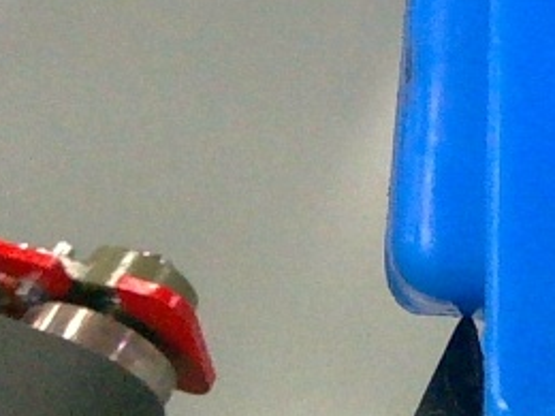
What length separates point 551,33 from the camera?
6.2 cm

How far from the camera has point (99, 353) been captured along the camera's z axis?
443 millimetres

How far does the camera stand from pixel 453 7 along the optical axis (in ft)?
0.256

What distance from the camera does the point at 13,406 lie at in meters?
0.419

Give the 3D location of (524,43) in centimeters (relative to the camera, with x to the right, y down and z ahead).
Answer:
(1.8, -1.2, 6.2)

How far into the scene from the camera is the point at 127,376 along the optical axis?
440 mm

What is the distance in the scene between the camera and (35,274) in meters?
0.480

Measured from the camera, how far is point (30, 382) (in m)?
0.426

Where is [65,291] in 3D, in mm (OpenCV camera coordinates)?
(-107, 42, 480)

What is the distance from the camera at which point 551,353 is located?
60 millimetres

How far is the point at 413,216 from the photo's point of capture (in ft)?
0.245
